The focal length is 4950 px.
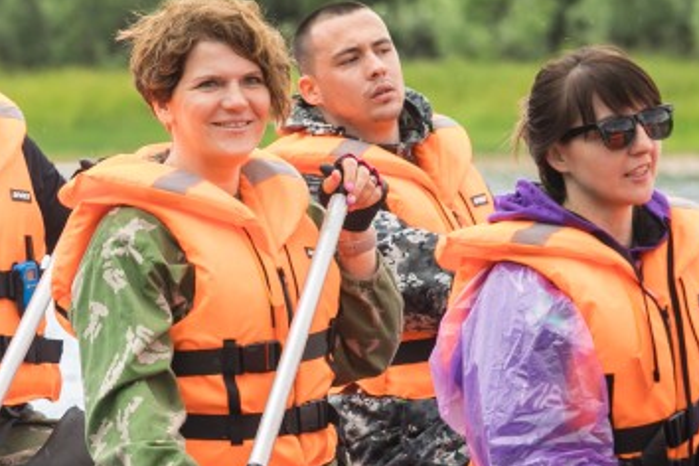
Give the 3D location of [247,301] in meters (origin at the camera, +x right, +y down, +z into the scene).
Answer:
(-0.16, 0.11, 7.71)

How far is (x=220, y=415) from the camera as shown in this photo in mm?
7707

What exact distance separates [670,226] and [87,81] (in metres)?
48.6

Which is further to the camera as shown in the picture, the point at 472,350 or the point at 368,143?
the point at 368,143

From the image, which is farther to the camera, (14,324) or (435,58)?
(435,58)

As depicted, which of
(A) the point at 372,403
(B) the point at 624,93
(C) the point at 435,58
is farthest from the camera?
(C) the point at 435,58

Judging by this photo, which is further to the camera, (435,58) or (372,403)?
(435,58)

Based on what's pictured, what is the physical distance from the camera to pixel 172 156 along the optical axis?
784 cm

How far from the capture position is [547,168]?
724cm

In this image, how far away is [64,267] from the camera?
308 inches

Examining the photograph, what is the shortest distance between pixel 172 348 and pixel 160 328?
16 cm

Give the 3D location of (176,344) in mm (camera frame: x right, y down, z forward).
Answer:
(-267, 173, 7652)

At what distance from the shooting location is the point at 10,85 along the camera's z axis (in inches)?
2238

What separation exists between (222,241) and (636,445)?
35.6 inches

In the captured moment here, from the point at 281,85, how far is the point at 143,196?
35 centimetres

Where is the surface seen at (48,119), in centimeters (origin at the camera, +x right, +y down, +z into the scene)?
(-321, -121, 5276)

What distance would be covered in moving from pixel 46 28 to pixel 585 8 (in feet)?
33.2

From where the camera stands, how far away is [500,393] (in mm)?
6931

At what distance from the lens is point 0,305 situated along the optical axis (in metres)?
9.32

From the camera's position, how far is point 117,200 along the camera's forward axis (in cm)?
762

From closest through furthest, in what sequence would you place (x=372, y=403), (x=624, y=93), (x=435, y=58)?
(x=624, y=93) → (x=372, y=403) → (x=435, y=58)

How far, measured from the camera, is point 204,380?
302 inches

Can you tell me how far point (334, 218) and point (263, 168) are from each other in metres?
0.32
